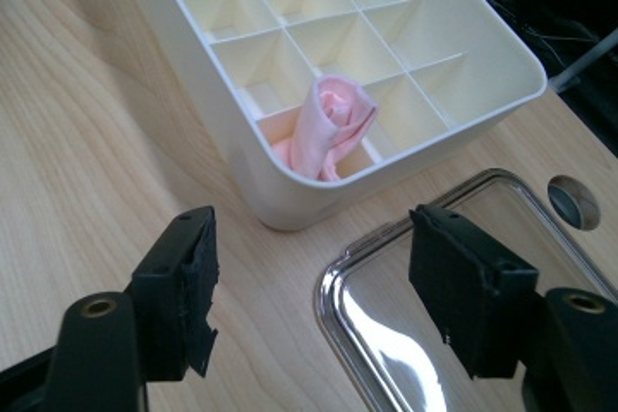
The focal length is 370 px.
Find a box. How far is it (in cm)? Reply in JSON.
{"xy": [251, 81], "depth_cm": 26.4}
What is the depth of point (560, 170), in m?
0.312
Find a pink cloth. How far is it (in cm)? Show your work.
Location: (337, 115)
Endpoints: (300, 111), (353, 145)
Span in pixels = sqrt((353 - 300)^2 + (145 - 111)^2) = 63 px
Physical span ≈ 3.4 cm
Depth = focal length * physical span / span in pixels = 370 * 3.4 / 63 = 20.0 cm
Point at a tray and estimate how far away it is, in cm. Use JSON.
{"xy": [407, 371], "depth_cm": 21.4}
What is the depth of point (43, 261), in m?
0.194
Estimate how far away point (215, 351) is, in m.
0.196
